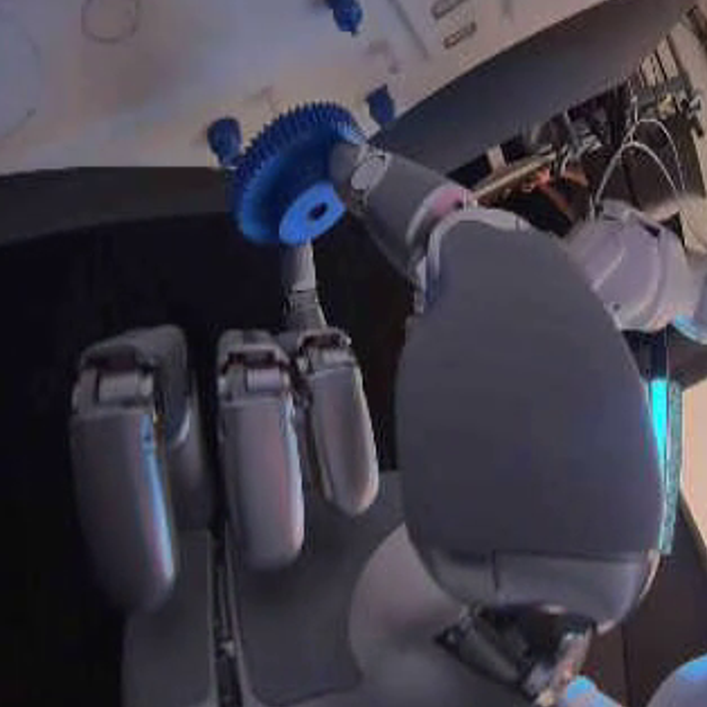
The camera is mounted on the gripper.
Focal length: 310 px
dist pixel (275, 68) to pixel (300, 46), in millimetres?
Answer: 19mm
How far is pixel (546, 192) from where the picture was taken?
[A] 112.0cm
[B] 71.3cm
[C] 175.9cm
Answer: [C]
